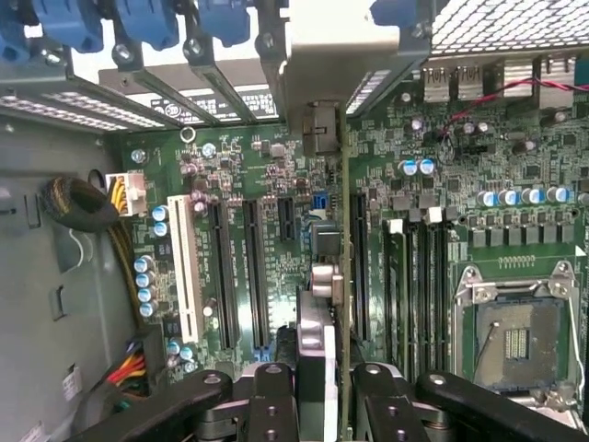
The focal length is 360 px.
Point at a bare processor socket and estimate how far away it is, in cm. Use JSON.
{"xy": [515, 336], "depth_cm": 22.1}
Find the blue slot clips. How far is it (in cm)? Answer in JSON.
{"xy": [148, 22], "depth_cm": 8.8}
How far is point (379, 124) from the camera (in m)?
0.207
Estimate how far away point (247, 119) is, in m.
0.198
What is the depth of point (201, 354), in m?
0.225
